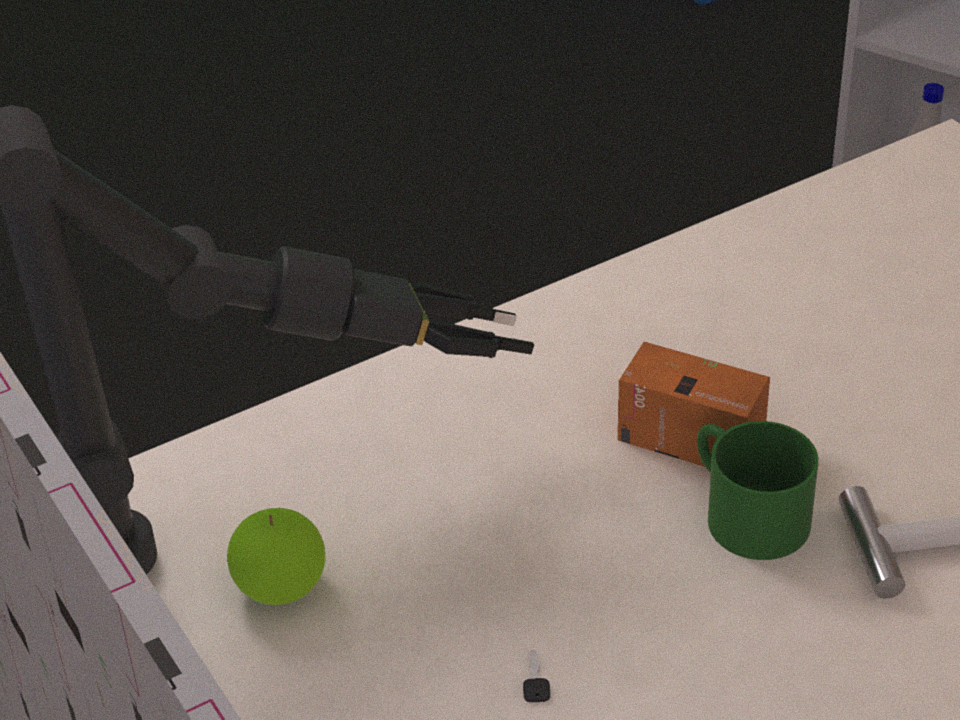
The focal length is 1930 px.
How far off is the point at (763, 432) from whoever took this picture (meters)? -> approx. 1.69 m
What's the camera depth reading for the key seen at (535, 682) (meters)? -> approx. 1.57 m
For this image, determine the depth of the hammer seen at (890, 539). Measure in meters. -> approx. 1.66 m
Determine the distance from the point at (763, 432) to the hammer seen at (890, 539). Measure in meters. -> approx. 0.14 m
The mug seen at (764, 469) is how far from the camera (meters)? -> approx. 1.72 m
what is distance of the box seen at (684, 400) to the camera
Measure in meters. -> approx. 1.72 m
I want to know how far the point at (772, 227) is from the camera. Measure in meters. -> approx. 2.03 m
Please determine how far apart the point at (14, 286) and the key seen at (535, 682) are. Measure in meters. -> approx. 2.14 m
